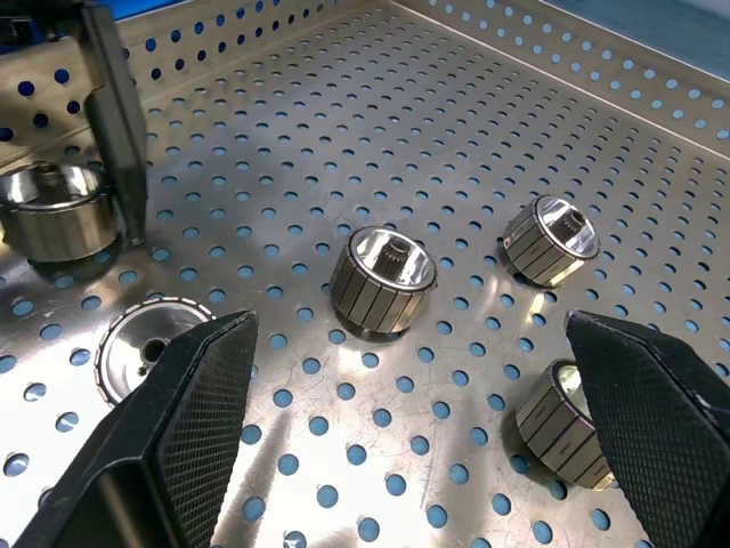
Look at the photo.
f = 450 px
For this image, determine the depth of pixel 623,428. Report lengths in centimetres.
roughly 7.9 centimetres

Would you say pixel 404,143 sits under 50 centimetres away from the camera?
yes

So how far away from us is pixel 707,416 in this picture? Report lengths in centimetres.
roughly 6.1 centimetres

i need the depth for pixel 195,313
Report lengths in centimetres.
roughly 15.6 centimetres

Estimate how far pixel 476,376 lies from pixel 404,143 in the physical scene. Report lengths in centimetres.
roughly 13.9 centimetres

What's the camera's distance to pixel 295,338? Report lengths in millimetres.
roughly 167 millimetres

